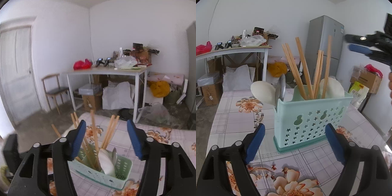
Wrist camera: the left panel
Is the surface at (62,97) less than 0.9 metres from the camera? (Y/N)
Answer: N.
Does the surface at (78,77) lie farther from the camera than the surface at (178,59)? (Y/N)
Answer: Y.
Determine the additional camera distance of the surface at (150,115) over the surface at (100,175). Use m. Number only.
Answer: 0.95
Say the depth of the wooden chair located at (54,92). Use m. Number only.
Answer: 1.53
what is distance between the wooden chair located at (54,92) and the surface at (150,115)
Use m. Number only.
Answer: 1.58
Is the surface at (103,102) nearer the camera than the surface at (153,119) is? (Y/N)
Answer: N.
